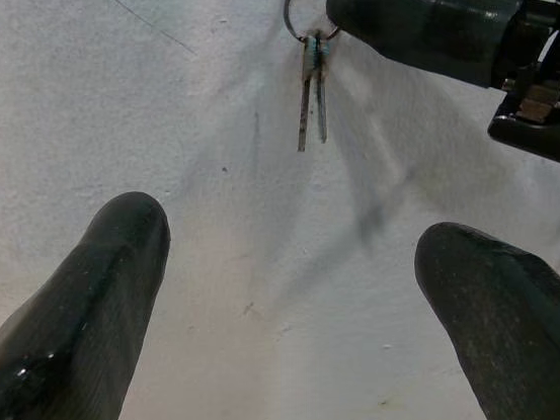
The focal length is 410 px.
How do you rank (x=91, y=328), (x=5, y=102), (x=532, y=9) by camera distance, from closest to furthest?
(x=91, y=328), (x=532, y=9), (x=5, y=102)

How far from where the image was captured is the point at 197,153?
0.664ft

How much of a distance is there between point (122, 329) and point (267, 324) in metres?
0.200

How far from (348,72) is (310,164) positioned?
4.9 centimetres

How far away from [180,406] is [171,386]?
2.1cm

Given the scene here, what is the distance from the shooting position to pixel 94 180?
0.199 metres

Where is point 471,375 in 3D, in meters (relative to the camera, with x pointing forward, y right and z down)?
(0.081, 0.037, 0.032)

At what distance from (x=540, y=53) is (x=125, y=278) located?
0.139 metres

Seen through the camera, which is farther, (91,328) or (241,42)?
(241,42)

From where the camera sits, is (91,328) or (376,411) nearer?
(91,328)

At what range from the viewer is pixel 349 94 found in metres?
0.202

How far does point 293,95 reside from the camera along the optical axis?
197 mm

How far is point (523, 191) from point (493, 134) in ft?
0.390

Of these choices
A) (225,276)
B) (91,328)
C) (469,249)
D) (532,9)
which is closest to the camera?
(91,328)

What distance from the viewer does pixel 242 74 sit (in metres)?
0.188

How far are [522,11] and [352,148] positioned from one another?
0.099 meters

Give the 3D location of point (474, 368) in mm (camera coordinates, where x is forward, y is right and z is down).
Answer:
(79, 37, 30)

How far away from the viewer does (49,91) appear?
0.177 m

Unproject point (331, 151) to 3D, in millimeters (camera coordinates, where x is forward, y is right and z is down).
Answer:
(215, 27, -31)

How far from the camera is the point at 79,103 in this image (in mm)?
181

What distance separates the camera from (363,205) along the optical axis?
0.235m

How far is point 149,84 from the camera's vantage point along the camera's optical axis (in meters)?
0.183

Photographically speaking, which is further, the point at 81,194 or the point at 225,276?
the point at 225,276
